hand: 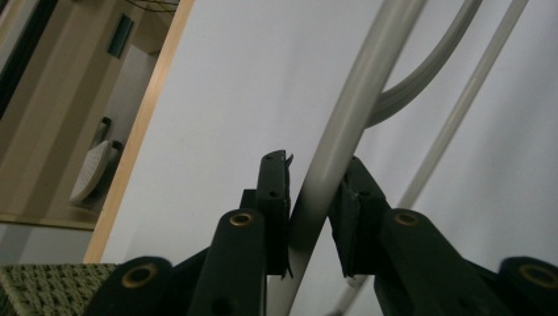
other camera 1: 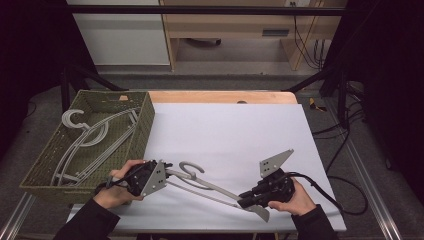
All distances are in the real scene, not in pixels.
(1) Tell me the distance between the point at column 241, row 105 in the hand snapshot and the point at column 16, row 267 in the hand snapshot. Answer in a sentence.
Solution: The point at column 241, row 105 in the hand snapshot and the point at column 16, row 267 in the hand snapshot are 27.5 centimetres apart.
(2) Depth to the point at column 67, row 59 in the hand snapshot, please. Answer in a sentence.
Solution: The point at column 67, row 59 in the hand snapshot is at a depth of 123.3 centimetres.
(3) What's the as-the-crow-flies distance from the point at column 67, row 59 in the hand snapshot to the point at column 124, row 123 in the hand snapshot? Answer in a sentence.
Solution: Measured point to point, the point at column 67, row 59 in the hand snapshot and the point at column 124, row 123 in the hand snapshot are 66.0 centimetres apart.
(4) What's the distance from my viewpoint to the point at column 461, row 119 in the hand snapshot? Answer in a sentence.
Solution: The camera's distance to the point at column 461, row 119 in the hand snapshot comes out to 19.3 centimetres.
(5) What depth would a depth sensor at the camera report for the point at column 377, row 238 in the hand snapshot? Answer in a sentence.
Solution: The z-distance from the camera to the point at column 377, row 238 in the hand snapshot is 7.6 centimetres.
